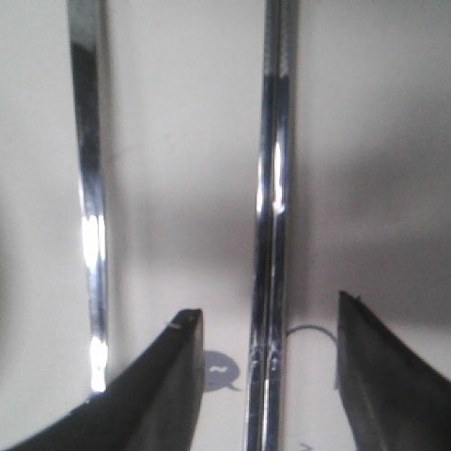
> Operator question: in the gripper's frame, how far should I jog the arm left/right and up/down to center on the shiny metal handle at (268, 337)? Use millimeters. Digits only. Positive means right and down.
(-2, 22)
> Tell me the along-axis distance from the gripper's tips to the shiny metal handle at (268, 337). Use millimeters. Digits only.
33
